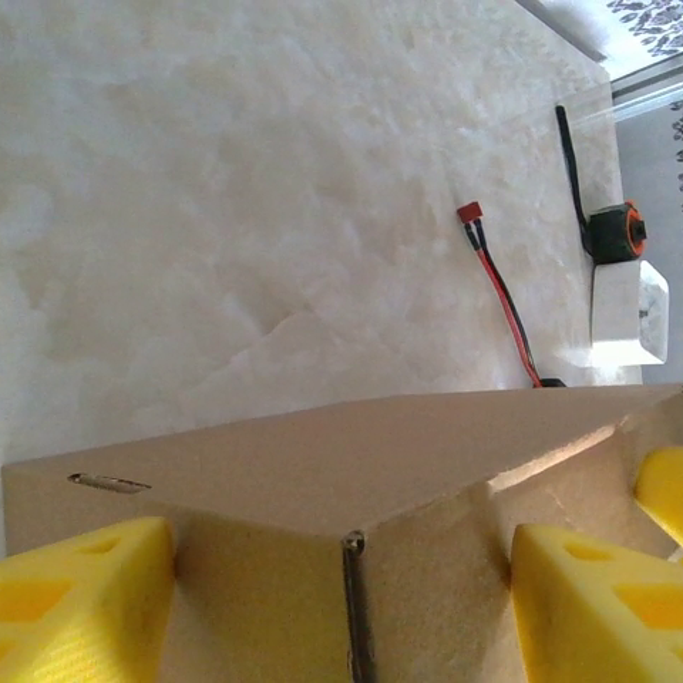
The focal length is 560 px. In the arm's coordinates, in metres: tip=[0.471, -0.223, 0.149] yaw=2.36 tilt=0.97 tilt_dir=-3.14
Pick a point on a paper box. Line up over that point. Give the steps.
Paper box: pixel (319, 484)
Spot straight below the gripper: (341, 550)
Error right in the image: about 0.001 m
Error up in the image: about 0.011 m
Image right, in the arm's axes = (cos(yaw), sin(yaw)) = (cos(2.36), sin(2.36)) = (-0.710, 0.704)
Image up, in the arm's axes = (-sin(yaw), cos(yaw)) = (-0.704, -0.710)
Move = error right * image right + error up * image up = 0.001 * (-0.710, 0.704) + 0.011 * (-0.704, -0.710) = (-0.008, -0.007) m
New position = tip + move = (0.471, -0.223) + (-0.008, -0.007) = (0.463, -0.230) m
Length of the move = sqrt((-0.008)^2 + (-0.007)^2) = 0.011 m
Lined up before the move (within 0.02 m)? 0.011 < 0.02, so yes
